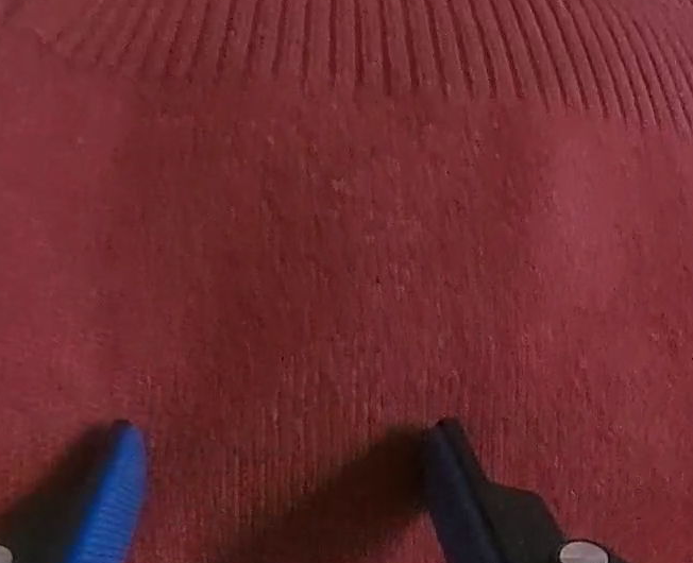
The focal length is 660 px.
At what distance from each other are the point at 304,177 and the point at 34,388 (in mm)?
71

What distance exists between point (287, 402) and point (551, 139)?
0.297 ft

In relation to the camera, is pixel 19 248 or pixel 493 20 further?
pixel 493 20

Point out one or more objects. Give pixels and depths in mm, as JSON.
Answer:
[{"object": "dark red knit sweater", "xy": [444, 266], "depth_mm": 135}]

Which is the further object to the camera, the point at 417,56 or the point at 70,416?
the point at 417,56

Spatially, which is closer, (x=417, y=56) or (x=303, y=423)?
(x=303, y=423)

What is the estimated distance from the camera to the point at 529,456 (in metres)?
0.123

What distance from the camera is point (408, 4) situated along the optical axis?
16.5 cm

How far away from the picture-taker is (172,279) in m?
0.126

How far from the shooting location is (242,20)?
0.154 meters

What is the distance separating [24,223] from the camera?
0.124 metres

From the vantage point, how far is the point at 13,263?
120mm

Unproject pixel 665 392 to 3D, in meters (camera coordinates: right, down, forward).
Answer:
(0.072, 0.025, 0.133)

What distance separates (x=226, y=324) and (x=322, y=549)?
1.83 inches

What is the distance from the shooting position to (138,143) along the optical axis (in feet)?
0.450

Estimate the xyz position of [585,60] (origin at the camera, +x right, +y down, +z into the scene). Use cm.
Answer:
(6.9, -6.2, 16.9)

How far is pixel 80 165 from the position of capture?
13.2 cm
